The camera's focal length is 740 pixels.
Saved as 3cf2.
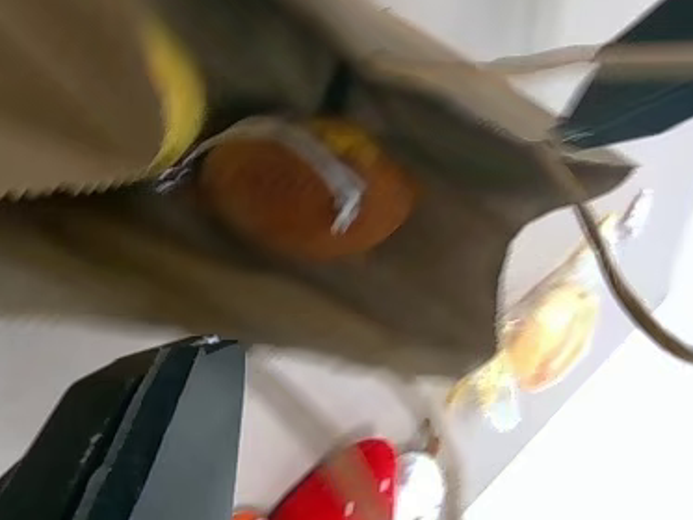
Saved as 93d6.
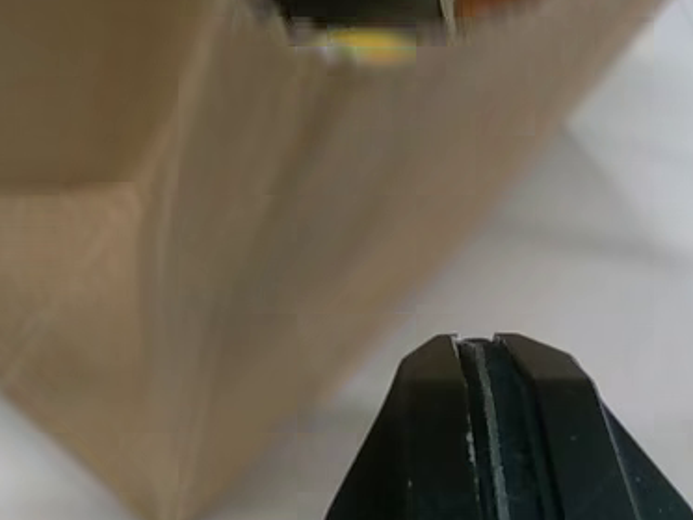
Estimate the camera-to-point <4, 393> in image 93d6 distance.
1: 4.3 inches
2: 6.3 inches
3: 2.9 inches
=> 2
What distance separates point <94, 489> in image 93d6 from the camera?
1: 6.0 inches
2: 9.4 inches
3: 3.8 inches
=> 1
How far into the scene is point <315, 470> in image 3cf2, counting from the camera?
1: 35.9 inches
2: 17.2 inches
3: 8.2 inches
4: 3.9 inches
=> 2
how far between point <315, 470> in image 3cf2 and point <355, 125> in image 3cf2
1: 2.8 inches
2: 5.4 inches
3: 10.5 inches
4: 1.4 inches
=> 3
